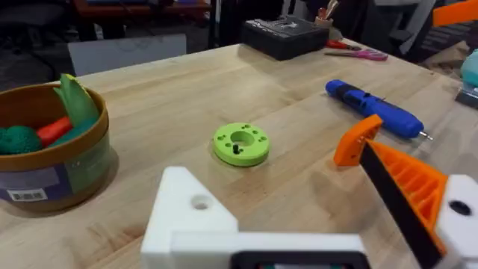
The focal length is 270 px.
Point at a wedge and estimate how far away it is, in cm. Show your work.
Pixel: (352, 142)
Edges: (340, 166), (370, 117)
Apparent span = sqrt((370 - 340)^2 + (166 - 117)^2) = 57 px
Real span: about 8.8 cm
Distance = focal length * real span / apparent span = 270 * 8.8 / 57 = 41.7 cm
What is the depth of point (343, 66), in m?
0.76
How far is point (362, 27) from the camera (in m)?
1.56
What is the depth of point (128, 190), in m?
0.35
